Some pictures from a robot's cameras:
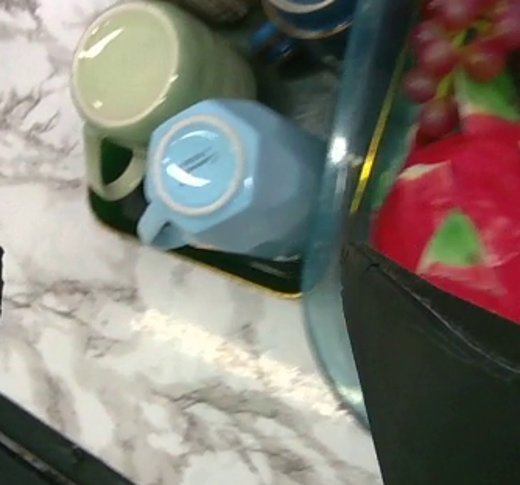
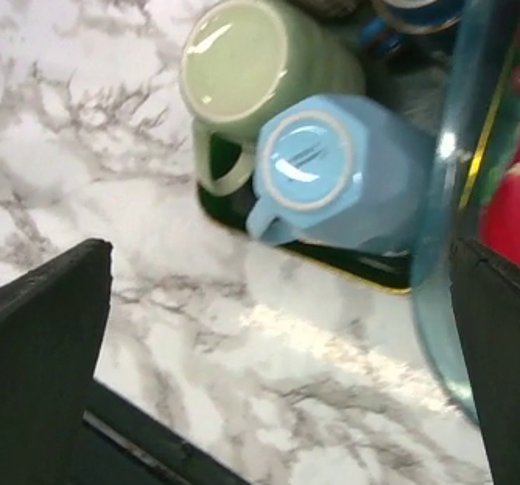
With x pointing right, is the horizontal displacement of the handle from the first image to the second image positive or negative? positive
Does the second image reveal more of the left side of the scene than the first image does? yes
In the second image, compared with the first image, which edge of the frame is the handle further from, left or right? left
